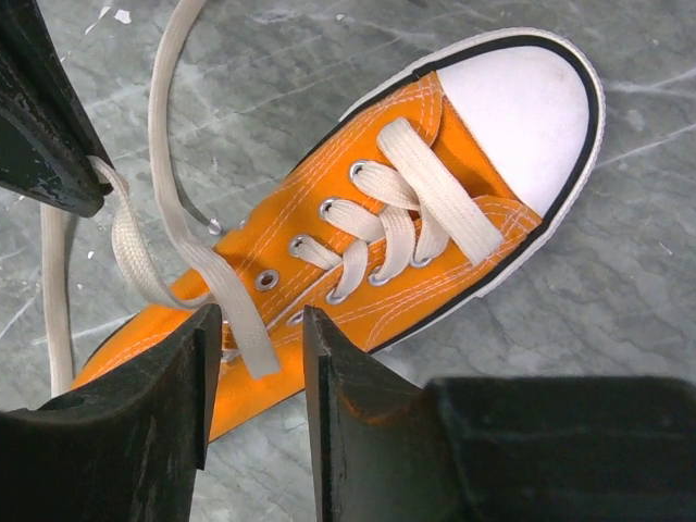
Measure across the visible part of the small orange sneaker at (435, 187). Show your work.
Actual size ≈ 14.8 cm
Edges: (226, 327), (599, 79)
Apparent size = √((599 - 226)² + (327 - 79)²) = 448 px
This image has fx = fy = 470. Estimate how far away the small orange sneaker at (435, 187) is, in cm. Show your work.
Distance from the camera = focal length · actual size / apparent size = 470 · 14.8 / 448 = 15.5 cm
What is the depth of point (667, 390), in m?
0.034
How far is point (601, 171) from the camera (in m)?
0.191
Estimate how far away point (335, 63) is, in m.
0.210
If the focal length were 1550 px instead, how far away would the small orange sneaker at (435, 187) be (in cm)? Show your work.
Distance from the camera = focal length · actual size / apparent size = 1550 · 14.8 / 448 = 51.2 cm
